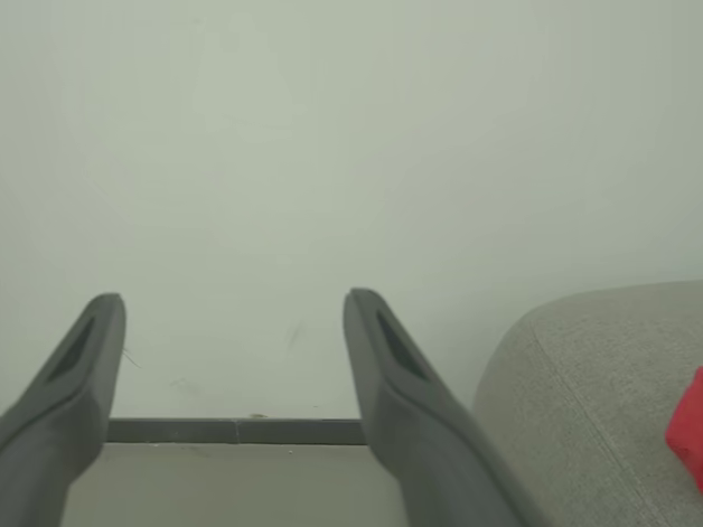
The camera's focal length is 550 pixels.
### Say the depth of the seat at pixel (x=610, y=415). Roughly is fine. Say it as you would aloud.
Forty-two centimetres.

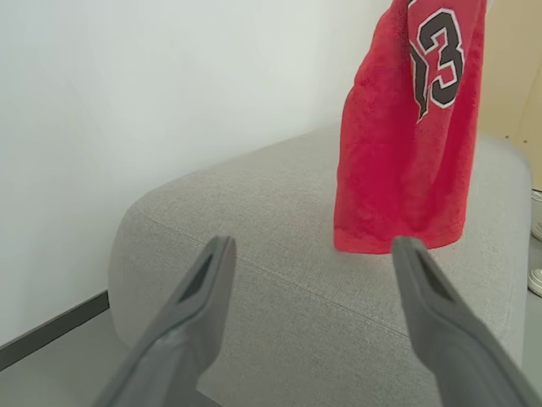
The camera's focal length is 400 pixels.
### Say the depth of the cushion at pixel (x=322, y=317). Roughly is fine. Say it as you would aloud.
Forty-five centimetres.

